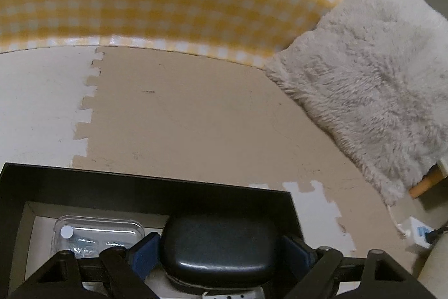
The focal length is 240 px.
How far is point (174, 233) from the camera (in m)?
0.150
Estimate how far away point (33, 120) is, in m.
0.198
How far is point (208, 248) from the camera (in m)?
0.146
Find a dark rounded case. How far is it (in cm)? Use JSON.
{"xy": [218, 245], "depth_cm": 14.8}
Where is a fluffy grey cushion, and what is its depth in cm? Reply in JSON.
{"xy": [381, 81], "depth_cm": 28.8}
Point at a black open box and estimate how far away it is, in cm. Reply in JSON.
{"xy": [145, 184], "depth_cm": 13.9}
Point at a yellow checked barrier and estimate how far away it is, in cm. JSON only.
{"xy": [145, 1], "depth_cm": 27.3}
